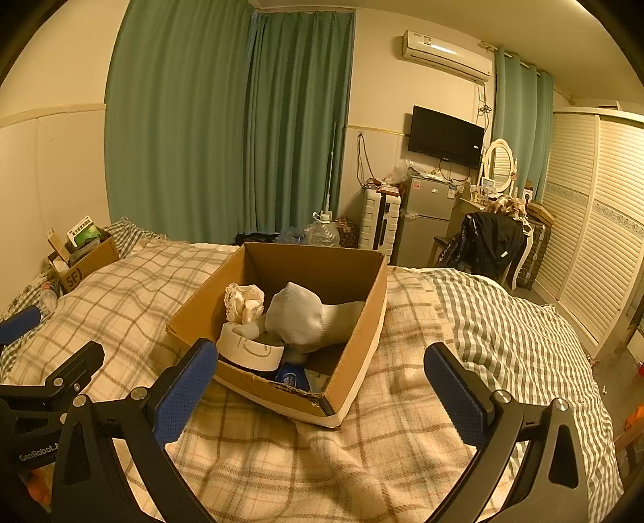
Operator: Judging from the image, how far is the point at (314, 396) from the point at (476, 270) in centimeters? Round it.
Robot: About 137 centimeters
Operator: What's the z-distance of the point at (329, 465) from the camera in centimeters? Round it.
Robot: About 17 centimeters
Operator: Can you tell how far the point at (407, 423) is from the camera in centimeters? Round it.
Robot: About 20 centimeters
Operator: Can you tell how far the point at (486, 258) is from the camera in centimeters? Round it.
Robot: About 114 centimeters
Operator: How far is it from the point at (407, 423) over to the point at (124, 248) in centimeters? Round it.
Robot: About 80 centimeters
Operator: Tell me how far it is between the point at (486, 258) and the point at (249, 274). In centimeters, please. Round it.
Robot: About 126 centimeters
